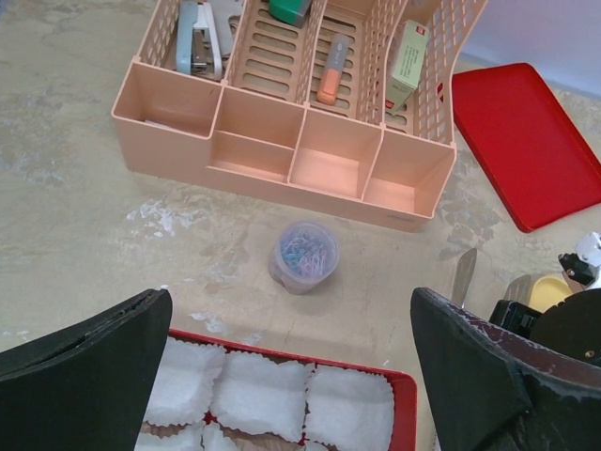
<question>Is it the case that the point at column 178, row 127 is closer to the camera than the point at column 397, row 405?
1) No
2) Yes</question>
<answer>1) No</answer>
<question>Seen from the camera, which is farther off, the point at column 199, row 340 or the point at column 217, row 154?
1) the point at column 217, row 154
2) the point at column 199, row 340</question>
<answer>1) the point at column 217, row 154</answer>
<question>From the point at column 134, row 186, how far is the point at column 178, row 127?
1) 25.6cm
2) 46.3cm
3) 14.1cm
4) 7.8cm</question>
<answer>4) 7.8cm</answer>
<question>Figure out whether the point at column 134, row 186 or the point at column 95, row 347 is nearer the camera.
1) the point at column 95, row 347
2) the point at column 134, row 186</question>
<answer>1) the point at column 95, row 347</answer>
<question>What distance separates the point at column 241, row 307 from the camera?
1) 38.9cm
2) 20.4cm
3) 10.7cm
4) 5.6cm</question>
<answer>1) 38.9cm</answer>
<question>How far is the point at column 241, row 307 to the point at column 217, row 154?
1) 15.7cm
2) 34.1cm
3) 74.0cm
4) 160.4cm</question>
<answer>1) 15.7cm</answer>
